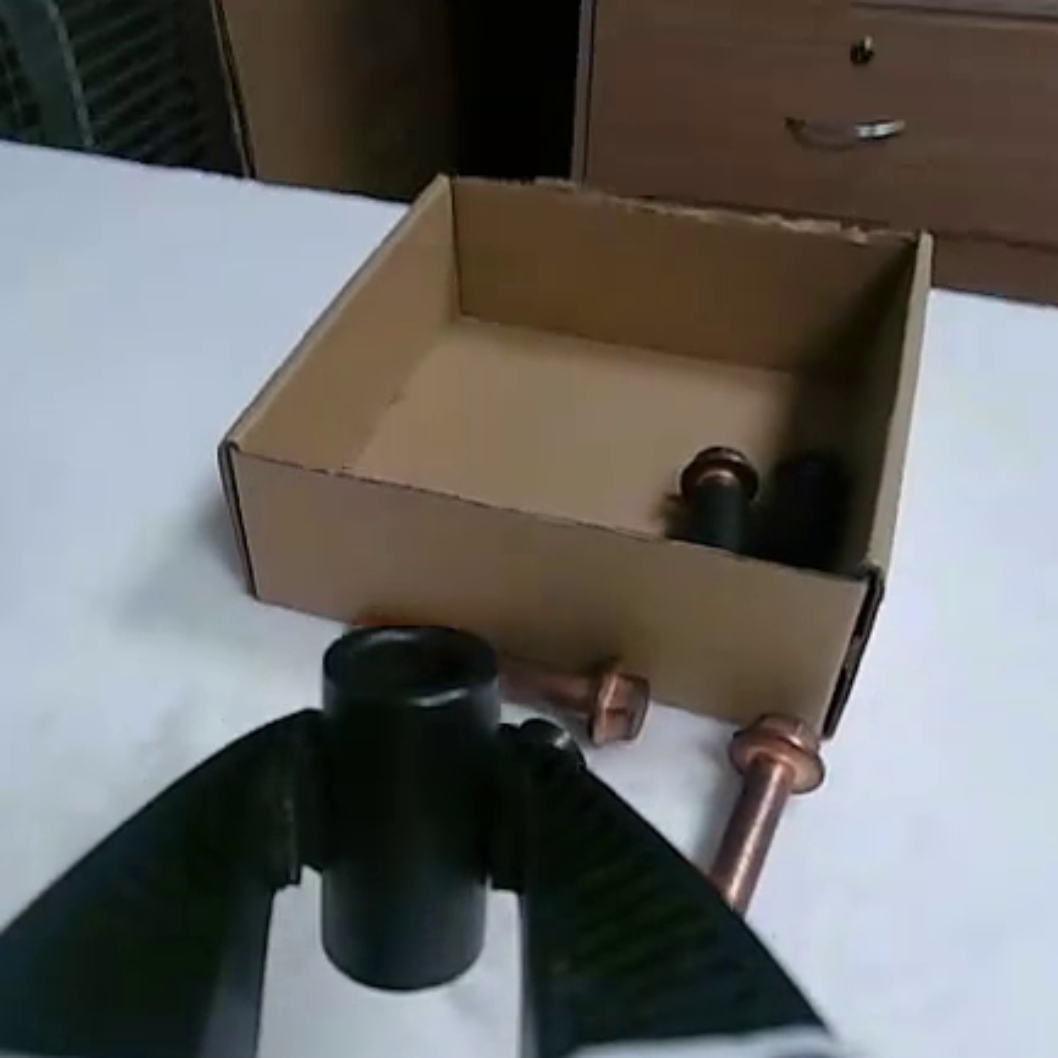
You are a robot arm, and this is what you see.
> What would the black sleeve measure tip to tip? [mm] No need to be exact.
45mm
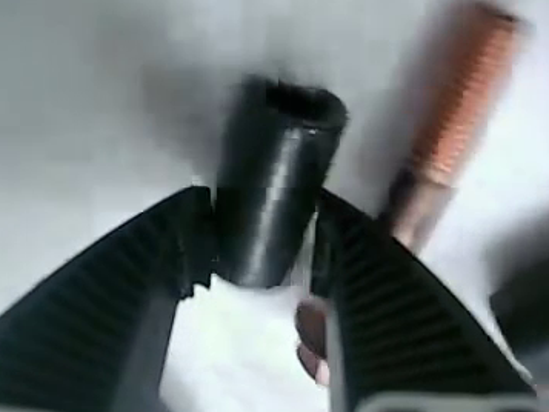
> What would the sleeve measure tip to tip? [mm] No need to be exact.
38mm
